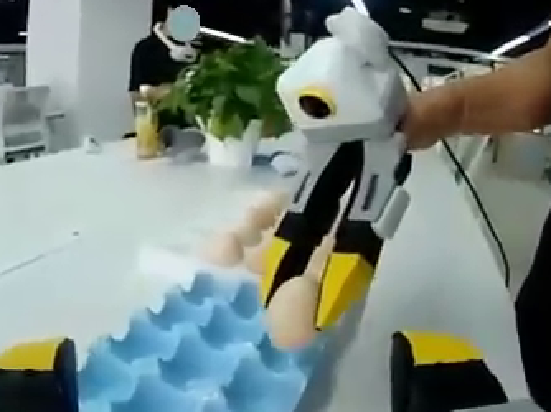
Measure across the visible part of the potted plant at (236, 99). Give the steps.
Real size ≈ 26.5 cm
Opposite edges: (203, 131), (280, 59)
Size in pixels = √((280 − 203)² + (131 − 59)²) = 105 px
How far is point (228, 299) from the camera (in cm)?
30.9
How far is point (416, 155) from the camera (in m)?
1.24
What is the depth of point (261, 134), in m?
0.90
